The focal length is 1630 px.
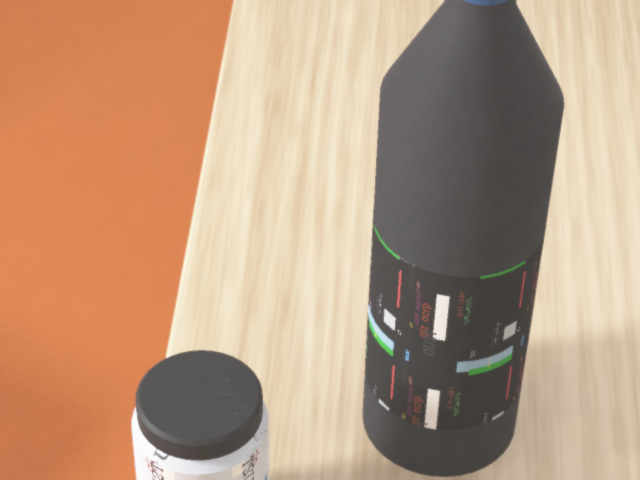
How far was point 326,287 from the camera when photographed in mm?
1010

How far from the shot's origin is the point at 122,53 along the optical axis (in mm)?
2547

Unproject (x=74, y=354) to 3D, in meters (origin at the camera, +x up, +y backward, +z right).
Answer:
(-0.146, -2.079, -0.313)

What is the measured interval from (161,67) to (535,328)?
1.613 metres

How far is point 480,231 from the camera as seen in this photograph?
30.57 inches

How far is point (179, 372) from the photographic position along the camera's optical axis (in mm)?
807

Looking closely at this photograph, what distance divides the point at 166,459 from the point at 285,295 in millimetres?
233

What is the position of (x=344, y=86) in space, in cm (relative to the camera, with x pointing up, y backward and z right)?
(10.9, -115.9, 1.7)

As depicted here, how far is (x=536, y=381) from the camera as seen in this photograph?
95.6cm

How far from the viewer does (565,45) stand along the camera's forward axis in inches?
47.21

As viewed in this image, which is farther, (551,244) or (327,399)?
(551,244)

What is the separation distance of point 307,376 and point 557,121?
26.5 cm

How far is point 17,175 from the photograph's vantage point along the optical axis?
91.76 inches

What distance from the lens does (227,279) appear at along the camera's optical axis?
1.014m

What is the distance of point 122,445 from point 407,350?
3.866ft

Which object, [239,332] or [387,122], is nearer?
[387,122]

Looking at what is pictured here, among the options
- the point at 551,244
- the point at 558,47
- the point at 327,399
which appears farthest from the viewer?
the point at 558,47

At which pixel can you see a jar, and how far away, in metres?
(200, 420), 0.785 metres
